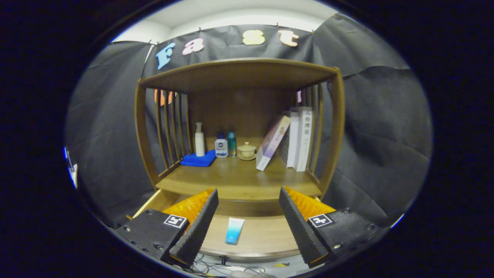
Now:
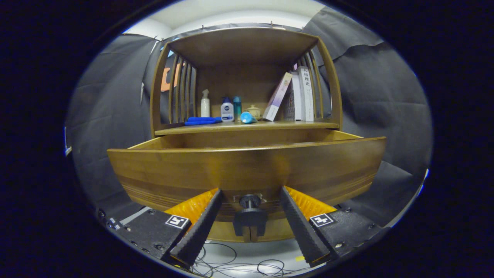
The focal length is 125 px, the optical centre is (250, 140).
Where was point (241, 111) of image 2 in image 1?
[236, 145]
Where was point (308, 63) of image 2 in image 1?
[314, 102]
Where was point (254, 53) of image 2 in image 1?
[250, 82]
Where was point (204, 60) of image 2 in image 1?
[195, 88]
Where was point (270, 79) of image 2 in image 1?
[268, 109]
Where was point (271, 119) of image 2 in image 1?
[261, 169]
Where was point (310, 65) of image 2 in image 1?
[315, 105]
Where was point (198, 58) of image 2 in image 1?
[188, 88]
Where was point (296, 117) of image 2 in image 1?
[288, 164]
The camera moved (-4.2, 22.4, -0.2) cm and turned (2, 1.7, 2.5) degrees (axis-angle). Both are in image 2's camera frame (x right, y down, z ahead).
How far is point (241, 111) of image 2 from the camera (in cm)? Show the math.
Match in image 1: (236, 145)
Lens distortion: too large to triangulate
Depth ≈ 64.0 cm
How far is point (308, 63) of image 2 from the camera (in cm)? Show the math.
Match in image 1: (314, 102)
Lens distortion: too large to triangulate
Depth ≈ 38.0 cm
